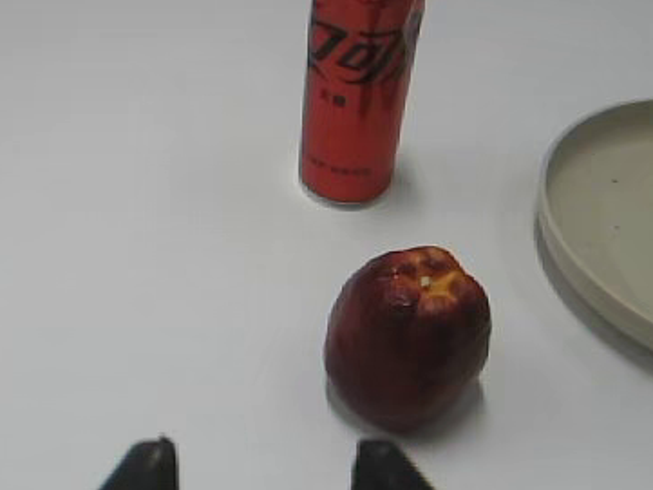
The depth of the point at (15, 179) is 49.3 cm.
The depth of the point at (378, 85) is 44.2 cm.
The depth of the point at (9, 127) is 52.9 cm.
